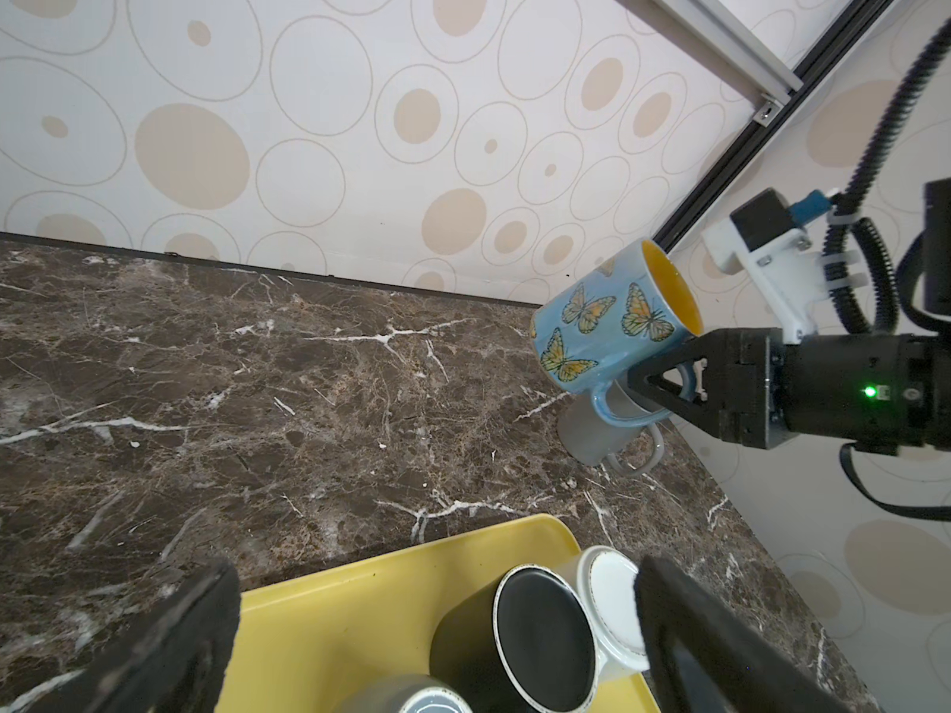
When listing objects in order starting from the image's left edge, does the blue butterfly-print ceramic mug come before or after the gripper? Answer: after
Seen from the camera, would moving rightward make the gripper's sideways miss of the blue butterfly-print ceramic mug worse? Answer: no
